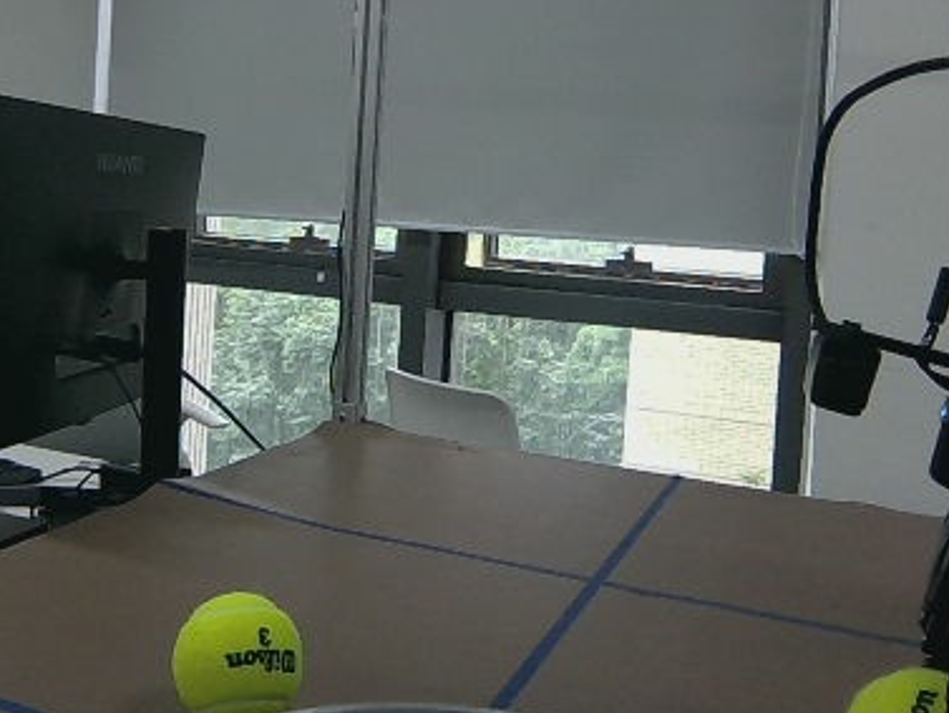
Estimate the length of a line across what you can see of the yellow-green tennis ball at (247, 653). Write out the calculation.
Real span ~ 6.7 cm
Edges: (172, 671), (299, 641)
Span in the image = sqrt((299 - 172)**2 + (671 - 641)**2) = 130 px
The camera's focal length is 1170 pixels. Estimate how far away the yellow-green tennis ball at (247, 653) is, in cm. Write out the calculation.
Distance = focal length * real span / span in the image = 1170 * 6.7 / 130 = 60.3 cm
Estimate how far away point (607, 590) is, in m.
0.868
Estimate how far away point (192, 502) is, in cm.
101.6
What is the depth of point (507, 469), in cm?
121.5
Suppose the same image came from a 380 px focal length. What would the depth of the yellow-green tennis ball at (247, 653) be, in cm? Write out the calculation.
Distance = focal length * real span / span in the image = 380 * 6.7 / 130 = 19.6 cm
